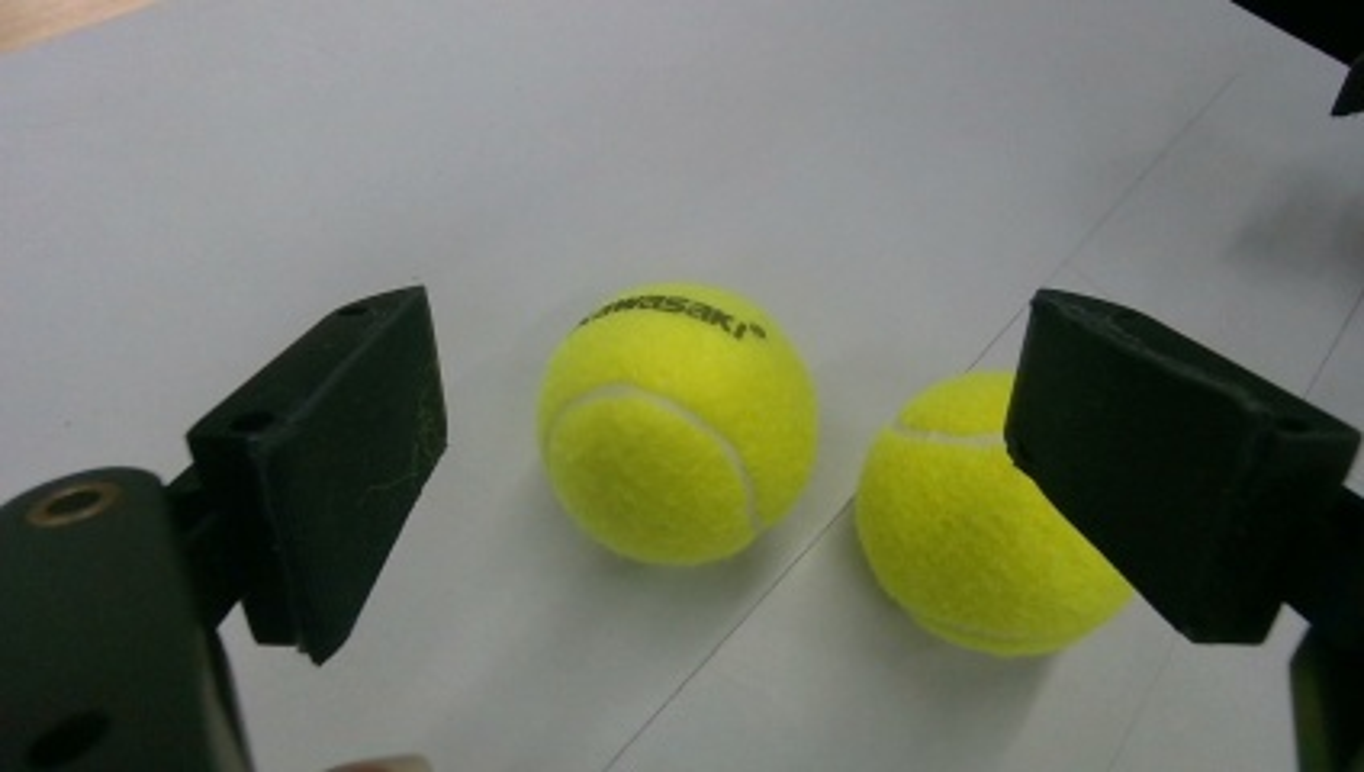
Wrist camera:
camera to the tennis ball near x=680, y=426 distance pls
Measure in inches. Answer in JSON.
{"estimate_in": 5.5}
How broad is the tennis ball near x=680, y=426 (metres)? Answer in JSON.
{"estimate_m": 0.061}
